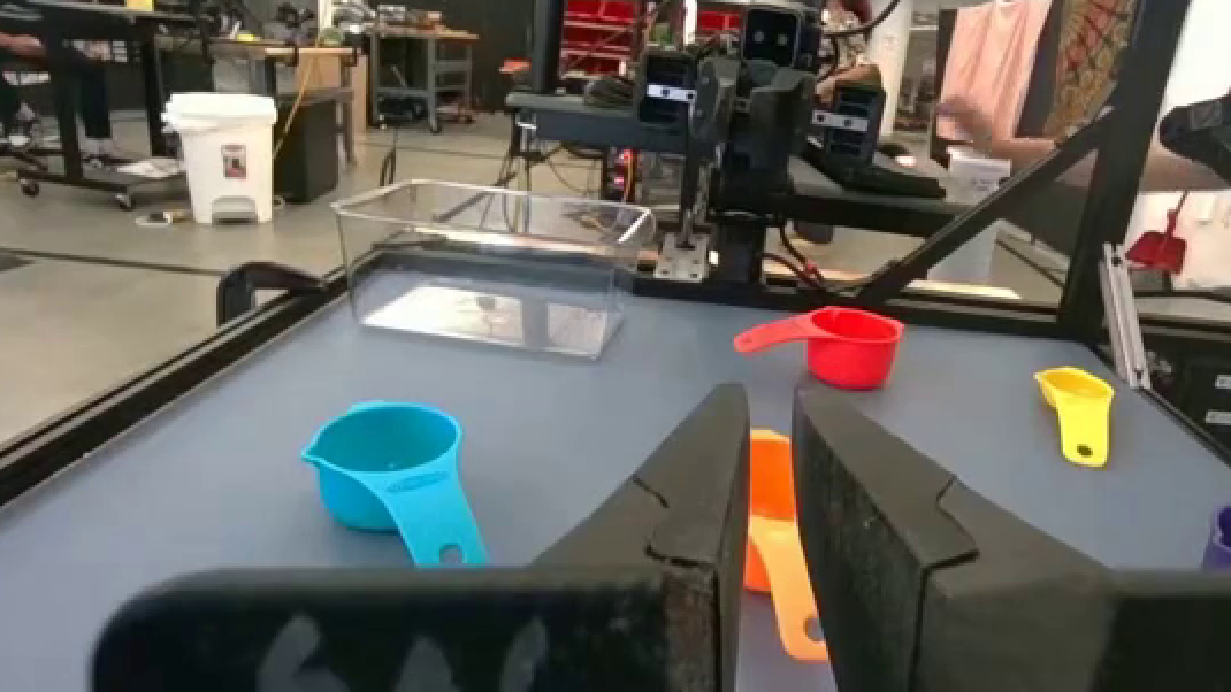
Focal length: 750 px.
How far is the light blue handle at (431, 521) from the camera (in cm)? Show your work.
Real size ≈ 3.0 cm
Opposite edges: (402, 534), (467, 506)
Size in the image = √((467 - 402)² + (534 - 506)²) = 71 px
Depth = focal length × real size / size in the image = 750 × 3.0 / 71 = 31.7 cm
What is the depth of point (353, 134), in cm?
475.0
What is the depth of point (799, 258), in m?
0.816
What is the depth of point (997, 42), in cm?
462.1
